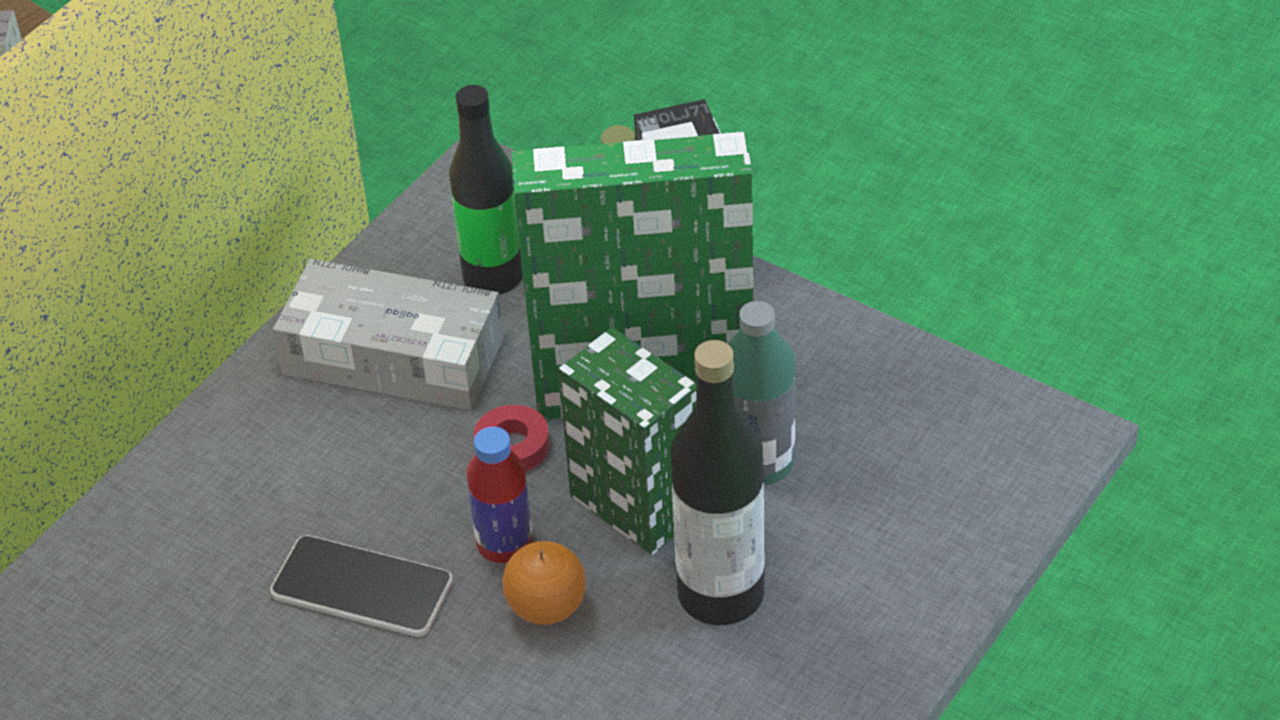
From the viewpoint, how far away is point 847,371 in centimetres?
240.8

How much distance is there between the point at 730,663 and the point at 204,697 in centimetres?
44.8

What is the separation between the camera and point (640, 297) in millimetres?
2273

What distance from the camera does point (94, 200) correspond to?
8.113 feet

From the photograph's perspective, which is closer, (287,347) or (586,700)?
(586,700)

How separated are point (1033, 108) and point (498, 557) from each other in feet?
5.36

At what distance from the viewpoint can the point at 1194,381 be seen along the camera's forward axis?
3.28 m

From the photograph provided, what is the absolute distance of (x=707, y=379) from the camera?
201.8cm

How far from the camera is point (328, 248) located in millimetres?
2859

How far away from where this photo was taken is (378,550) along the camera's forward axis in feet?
7.49

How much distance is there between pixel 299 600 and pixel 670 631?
0.33 meters

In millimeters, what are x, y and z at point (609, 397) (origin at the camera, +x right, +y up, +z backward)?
(-26, -32, -2167)

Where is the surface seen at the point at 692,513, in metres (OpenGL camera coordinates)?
(0.043, -0.126, -2.111)

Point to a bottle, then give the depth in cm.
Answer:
[718,499], 208.8 cm

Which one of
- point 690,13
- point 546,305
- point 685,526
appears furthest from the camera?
point 690,13

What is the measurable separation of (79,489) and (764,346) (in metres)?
0.82

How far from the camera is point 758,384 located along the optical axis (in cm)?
221.9

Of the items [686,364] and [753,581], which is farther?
[686,364]
